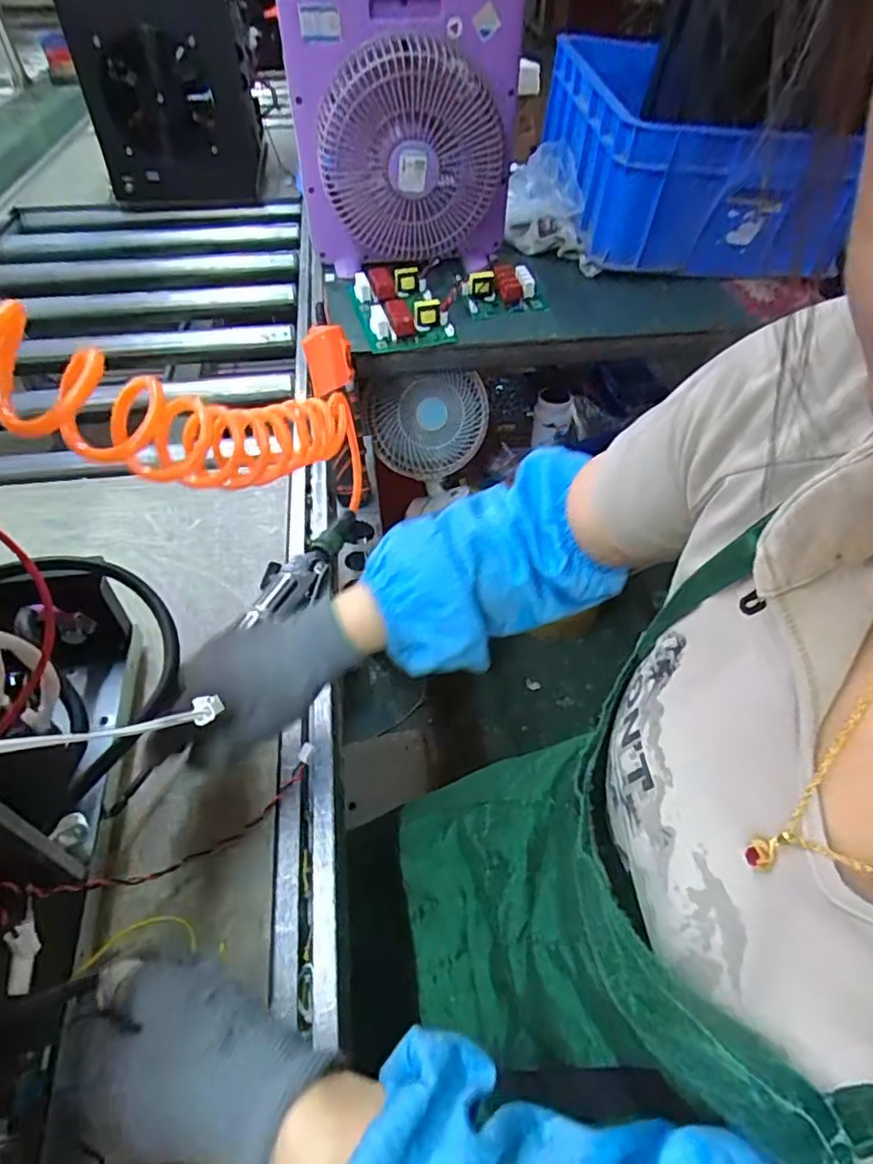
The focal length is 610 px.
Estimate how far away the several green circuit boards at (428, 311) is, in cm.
91.4
